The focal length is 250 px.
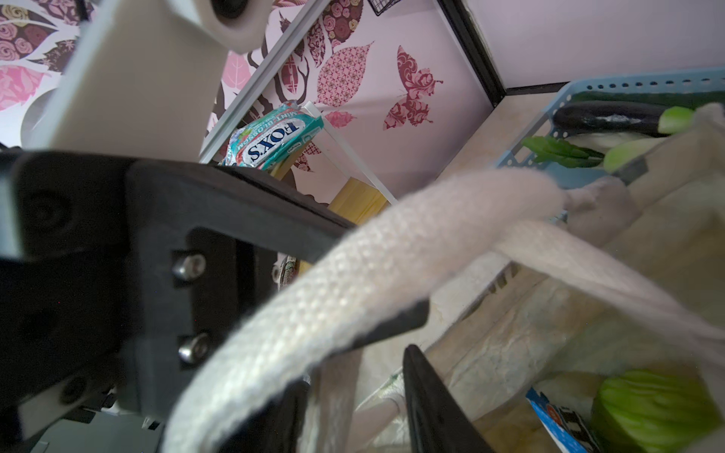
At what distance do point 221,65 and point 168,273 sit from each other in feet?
0.244

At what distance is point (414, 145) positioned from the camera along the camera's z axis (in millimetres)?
675

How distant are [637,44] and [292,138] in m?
0.575

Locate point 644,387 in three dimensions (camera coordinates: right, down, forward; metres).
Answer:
(0.226, 0.125, 0.196)

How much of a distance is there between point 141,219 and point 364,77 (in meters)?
0.605

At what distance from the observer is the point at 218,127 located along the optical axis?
49.6 centimetres

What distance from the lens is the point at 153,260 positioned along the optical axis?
0.213ft

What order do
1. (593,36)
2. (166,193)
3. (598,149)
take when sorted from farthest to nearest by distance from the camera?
(593,36) > (598,149) > (166,193)

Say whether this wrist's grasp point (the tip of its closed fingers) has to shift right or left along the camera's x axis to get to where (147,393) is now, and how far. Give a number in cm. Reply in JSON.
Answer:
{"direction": "left", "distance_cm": 5.4}

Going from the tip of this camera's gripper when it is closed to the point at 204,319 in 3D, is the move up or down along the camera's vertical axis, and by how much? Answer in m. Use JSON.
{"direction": "up", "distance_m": 0.023}

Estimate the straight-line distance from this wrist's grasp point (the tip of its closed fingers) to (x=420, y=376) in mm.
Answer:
29

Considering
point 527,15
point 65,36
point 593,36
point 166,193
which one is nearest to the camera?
point 166,193

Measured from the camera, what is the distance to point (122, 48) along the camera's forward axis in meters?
0.069

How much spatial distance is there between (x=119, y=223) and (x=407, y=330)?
7.8cm

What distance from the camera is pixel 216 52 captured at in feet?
0.304

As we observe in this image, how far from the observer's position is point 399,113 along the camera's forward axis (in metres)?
0.638

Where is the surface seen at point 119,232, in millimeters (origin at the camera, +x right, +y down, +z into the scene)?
(-59, 4, 64)

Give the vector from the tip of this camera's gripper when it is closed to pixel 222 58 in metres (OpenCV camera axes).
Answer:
(-0.048, -0.106, 0.001)

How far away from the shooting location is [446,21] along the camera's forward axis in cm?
59.9

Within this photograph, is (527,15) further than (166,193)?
Yes

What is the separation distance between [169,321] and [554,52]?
72.5 cm

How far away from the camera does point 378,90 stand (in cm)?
60.4

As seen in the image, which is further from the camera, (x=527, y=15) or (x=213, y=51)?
(x=527, y=15)

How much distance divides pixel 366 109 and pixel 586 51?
43.0 centimetres

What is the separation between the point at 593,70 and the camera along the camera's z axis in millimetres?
487

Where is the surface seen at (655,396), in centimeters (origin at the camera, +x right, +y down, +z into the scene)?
(22.5, 12.6, 18.9)

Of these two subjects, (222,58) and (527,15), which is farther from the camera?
(527,15)
